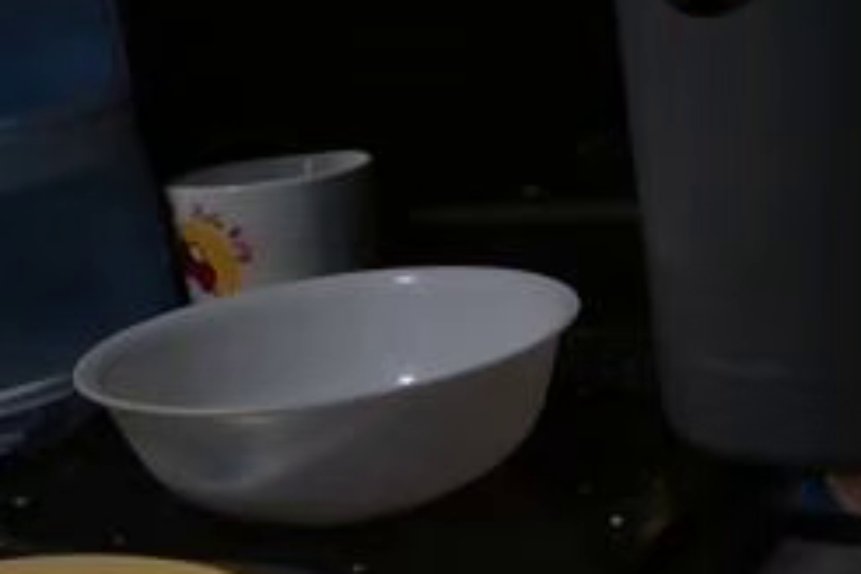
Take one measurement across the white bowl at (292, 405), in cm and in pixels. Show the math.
Physical size: about 12.4 cm
Edges: (120, 430), (550, 368)
Apparent size = sqrt((550 - 120)^2 + (430 - 368)^2) = 434 px
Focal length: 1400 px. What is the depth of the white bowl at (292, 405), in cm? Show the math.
Distance from the camera = focal length * physical size / apparent size = 1400 * 12.4 / 434 = 40.0 cm
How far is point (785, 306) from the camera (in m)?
0.42
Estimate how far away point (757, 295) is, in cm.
41.8
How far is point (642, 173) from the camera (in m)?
0.44
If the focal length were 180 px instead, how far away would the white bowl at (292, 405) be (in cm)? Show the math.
Distance from the camera = focal length * physical size / apparent size = 180 * 12.4 / 434 = 5.1 cm
